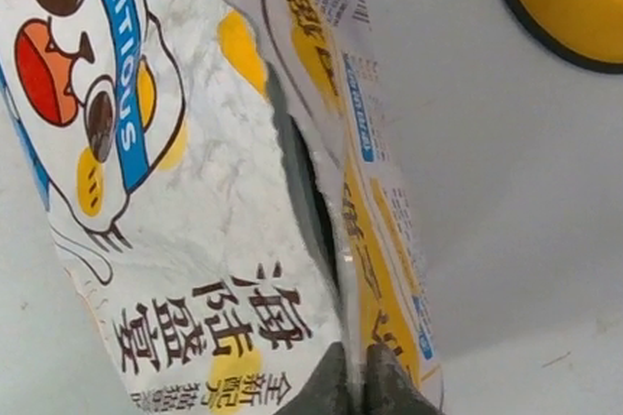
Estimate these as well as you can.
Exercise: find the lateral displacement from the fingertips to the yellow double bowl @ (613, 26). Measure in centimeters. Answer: 18.1 centimeters to the right.
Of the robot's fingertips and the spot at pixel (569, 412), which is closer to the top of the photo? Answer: The robot's fingertips.
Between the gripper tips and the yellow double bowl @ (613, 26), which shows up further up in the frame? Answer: The yellow double bowl @ (613, 26).
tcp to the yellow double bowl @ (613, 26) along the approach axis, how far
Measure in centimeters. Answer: 33.9 centimeters.
